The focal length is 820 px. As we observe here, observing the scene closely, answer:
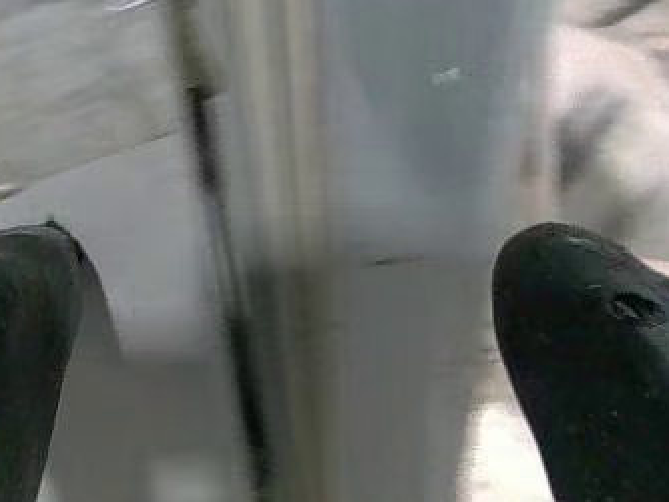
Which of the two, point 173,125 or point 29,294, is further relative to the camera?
point 173,125

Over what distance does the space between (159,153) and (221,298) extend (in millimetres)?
27

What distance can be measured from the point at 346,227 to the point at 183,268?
2.6 centimetres

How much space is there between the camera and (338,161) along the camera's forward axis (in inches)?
4.74

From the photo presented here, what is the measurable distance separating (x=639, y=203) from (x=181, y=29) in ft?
3.67

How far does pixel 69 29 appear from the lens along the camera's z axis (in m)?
0.10

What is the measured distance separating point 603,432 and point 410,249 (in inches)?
2.29

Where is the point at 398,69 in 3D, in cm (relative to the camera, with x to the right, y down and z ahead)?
(0.9, -2.5, 11.3)

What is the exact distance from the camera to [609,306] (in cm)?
7.8

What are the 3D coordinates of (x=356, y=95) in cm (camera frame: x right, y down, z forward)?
(0.3, -2.2, 11.4)

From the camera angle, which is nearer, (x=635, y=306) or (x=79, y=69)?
(x=635, y=306)

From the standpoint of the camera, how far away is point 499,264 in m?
0.10

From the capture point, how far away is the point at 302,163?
4.72 inches

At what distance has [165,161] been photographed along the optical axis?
4.54 inches

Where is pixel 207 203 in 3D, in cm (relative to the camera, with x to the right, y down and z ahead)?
(-1.9, -0.7, 12.0)

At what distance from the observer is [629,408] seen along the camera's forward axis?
7.5 cm

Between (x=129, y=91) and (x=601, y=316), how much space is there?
67mm

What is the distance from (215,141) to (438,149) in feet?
0.11

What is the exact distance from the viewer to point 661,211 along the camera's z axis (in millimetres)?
1145

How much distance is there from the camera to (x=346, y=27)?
0.11 m

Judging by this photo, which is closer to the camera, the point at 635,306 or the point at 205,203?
the point at 635,306
